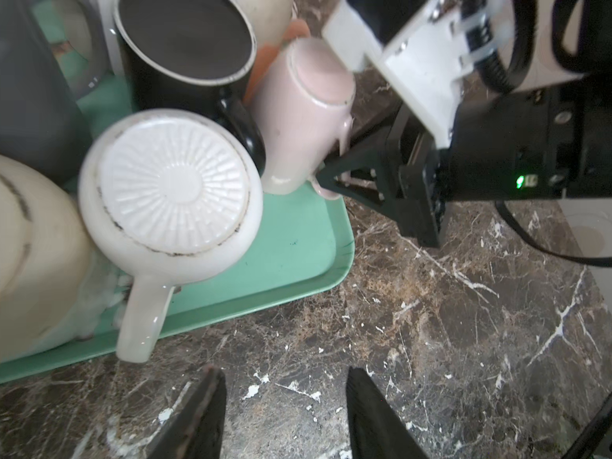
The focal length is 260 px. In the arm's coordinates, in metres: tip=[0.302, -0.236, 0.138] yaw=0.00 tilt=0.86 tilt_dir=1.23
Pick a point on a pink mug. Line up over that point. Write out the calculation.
Pink mug: pixel (304, 122)
Spot straight below the gripper: (223, 357)
Offset right in the image ≈ 0.029 m
Offset up in the image ≈ 0.146 m
Image right, in the arm's axes = (cos(yaw), sin(yaw)) = (cos(0.00), sin(0.00)) = (1.000, 0.000)
Image up, in the arm's axes = (-sin(yaw), cos(yaw)) = (0.000, 1.000)
Move = offset right * image right + offset up * image up = 0.029 * (1.000, 0.000) + 0.146 * (0.000, 1.000) = (0.029, 0.146) m
Goal = tip + move = (0.302, -0.236) + (0.029, 0.146) = (0.331, -0.090) m
Length of the move = sqrt(0.029^2 + 0.146^2) = 0.149 m
Lined up before moving (within 0.02 m)? 0.149 >= 0.02, so no
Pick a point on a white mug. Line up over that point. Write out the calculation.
White mug: pixel (174, 183)
Spot straight below the gripper: (223, 357)
Offset right in the image ≈ -0.047 m
Offset up in the image ≈ 0.086 m
Image right, in the arm's axes = (cos(yaw), sin(yaw)) = (cos(0.00), sin(0.00)) = (1.000, 0.000)
Image up, in the arm's axes = (-sin(yaw), cos(yaw)) = (0.000, 1.000)
Move = offset right * image right + offset up * image up = -0.047 * (1.000, 0.000) + 0.086 * (0.000, 1.000) = (-0.047, 0.086) m
Goal = tip + move = (0.302, -0.236) + (-0.047, 0.086) = (0.255, -0.150) m
Length of the move = sqrt((-0.047)^2 + 0.086^2) = 0.098 m
Lined up before moving (within 0.02 m)? 0.098 >= 0.02, so no
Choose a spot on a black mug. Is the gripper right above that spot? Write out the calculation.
Black mug: pixel (186, 36)
Spot straight below the gripper: (223, 357)
Offset right in the image ≈ -0.050 m
Offset up in the image ≈ 0.170 m
Image right, in the arm's axes = (cos(yaw), sin(yaw)) = (cos(0.00), sin(0.00)) = (1.000, 0.000)
Image up, in the arm's axes = (-sin(yaw), cos(yaw)) = (0.000, 1.000)
Move = offset right * image right + offset up * image up = -0.050 * (1.000, 0.000) + 0.170 * (0.000, 1.000) = (-0.050, 0.170) m
Goal = tip + move = (0.302, -0.236) + (-0.050, 0.170) = (0.252, -0.066) m
Length of the move = sqrt((-0.050)^2 + 0.170^2) = 0.177 m
Lined up (within 0.02 m)? 0.177 >= 0.02, so no
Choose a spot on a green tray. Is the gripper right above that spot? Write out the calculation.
Green tray: pixel (300, 251)
Spot straight below the gripper: (223, 357)
Offset right in the image ≈ 0.065 m
Offset up in the image ≈ 0.086 m
Image right, in the arm's axes = (cos(yaw), sin(yaw)) = (cos(0.00), sin(0.00)) = (1.000, 0.000)
Image up, in the arm's axes = (-sin(yaw), cos(yaw)) = (0.000, 1.000)
Move = offset right * image right + offset up * image up = 0.065 * (1.000, 0.000) + 0.086 * (0.000, 1.000) = (0.065, 0.086) m
Goal = tip + move = (0.302, -0.236) + (0.065, 0.086) = (0.367, -0.150) m
Length of the move = sqrt(0.065^2 + 0.086^2) = 0.108 m
Lined up (within 0.02 m)? 0.108 >= 0.02, so no
